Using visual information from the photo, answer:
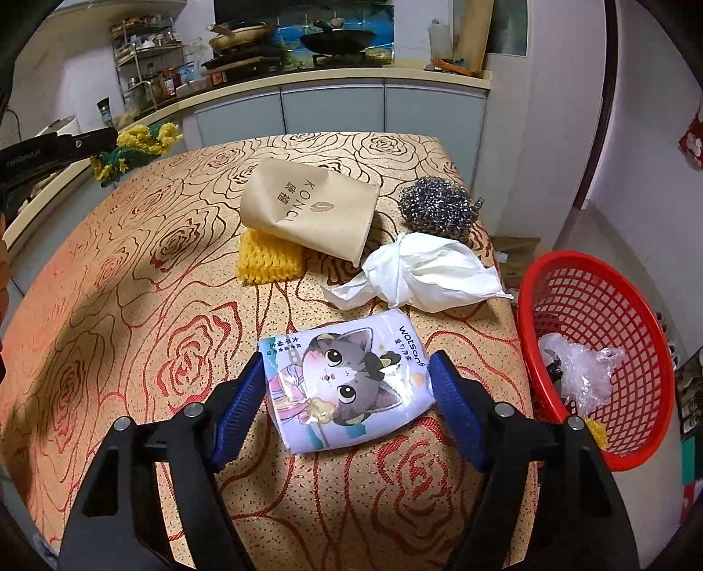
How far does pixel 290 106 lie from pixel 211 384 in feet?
3.195

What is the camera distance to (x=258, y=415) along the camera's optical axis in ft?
0.392

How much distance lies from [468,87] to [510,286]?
734 mm

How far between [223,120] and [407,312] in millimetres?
1061

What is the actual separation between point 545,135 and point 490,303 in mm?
799

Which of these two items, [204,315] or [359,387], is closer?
[359,387]

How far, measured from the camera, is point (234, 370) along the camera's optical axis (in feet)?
0.449

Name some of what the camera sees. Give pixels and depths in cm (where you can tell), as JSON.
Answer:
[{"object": "tan paper bag", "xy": [307, 211], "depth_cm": 16.1}, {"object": "steel wool scourer", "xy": [435, 207], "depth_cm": 17.3}, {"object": "crumpled white tissue", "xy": [422, 272], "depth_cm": 14.6}, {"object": "yellow sponge", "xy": [268, 259], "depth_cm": 17.5}, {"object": "red basket", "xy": [593, 360]}, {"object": "floor", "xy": [573, 236], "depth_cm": 129.0}]

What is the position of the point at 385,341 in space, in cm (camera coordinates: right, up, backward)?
(1.6, -2.3, -11.7)

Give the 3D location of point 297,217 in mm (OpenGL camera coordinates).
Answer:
(-31, 42, -156)

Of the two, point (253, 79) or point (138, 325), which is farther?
point (253, 79)

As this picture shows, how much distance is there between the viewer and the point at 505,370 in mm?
128

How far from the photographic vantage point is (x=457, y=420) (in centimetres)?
7.7

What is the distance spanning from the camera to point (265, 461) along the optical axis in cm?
10.3

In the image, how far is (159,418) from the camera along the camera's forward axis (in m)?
0.114

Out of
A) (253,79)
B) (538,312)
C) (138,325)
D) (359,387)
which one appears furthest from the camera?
(253,79)

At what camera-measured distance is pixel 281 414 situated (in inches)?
3.81

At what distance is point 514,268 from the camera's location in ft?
2.607
